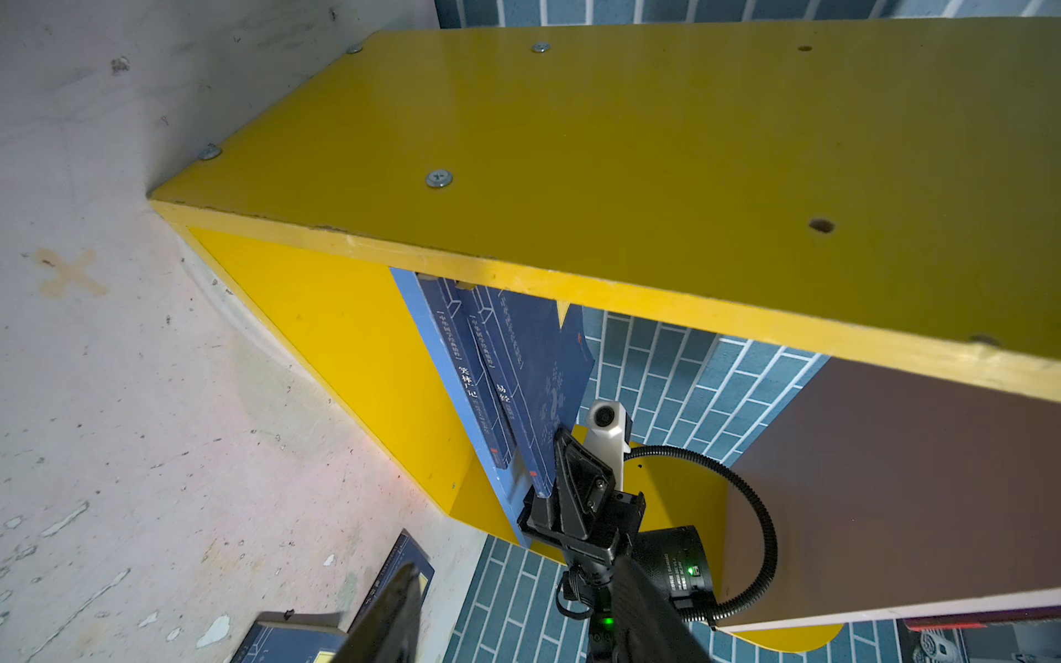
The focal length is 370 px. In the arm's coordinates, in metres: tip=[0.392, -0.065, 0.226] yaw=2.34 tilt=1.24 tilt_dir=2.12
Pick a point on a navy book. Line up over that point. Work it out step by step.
Navy book: at (440, 288)
Spot straight below the gripper: (29, 377)
Gap right in the image ≈ 0.070 m
Gap up in the image ≈ 0.027 m
Image right, in the arm's axes = (cos(yaw), sin(yaw)) = (cos(2.34), sin(2.34)) = (-0.696, 0.718)
Image up, in the arm's axes = (-sin(yaw), cos(yaw)) = (-0.718, -0.696)
Move = gap right × image right + gap up × image up = 0.070 × (-0.696, 0.718) + 0.027 × (-0.718, -0.696) = (-0.068, 0.031) m
Goal = tip + move = (0.392, -0.065) + (-0.068, 0.031) = (0.324, -0.034) m
Length of the move = √((-0.068)² + 0.031²) = 0.075 m
Lined up already (within 0.02 m)? 0.075 ≥ 0.02, so no
